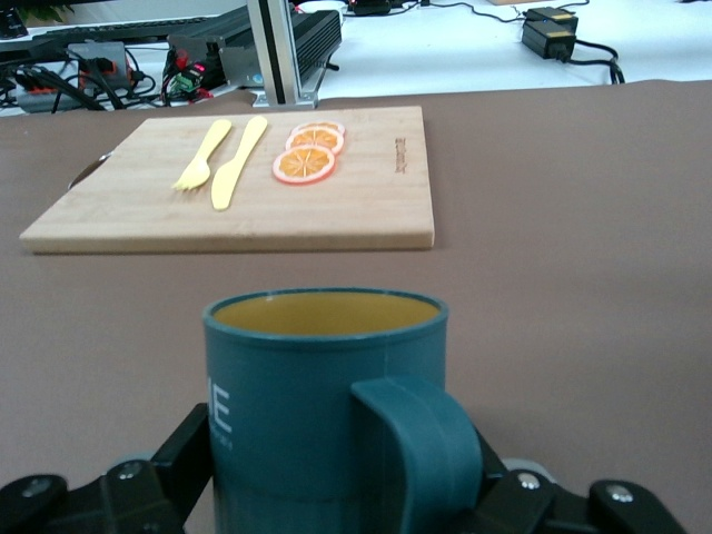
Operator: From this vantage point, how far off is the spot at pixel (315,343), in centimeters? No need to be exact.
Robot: Around 10 cm.
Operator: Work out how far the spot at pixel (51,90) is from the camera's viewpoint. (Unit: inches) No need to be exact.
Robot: Around 24 in.
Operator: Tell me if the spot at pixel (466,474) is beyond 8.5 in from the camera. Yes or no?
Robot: No.
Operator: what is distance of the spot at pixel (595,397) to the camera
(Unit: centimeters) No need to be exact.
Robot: Around 22 cm.
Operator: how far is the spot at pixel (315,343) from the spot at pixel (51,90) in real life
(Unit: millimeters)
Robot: Around 732 mm.
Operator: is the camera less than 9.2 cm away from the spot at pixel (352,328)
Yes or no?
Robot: No.
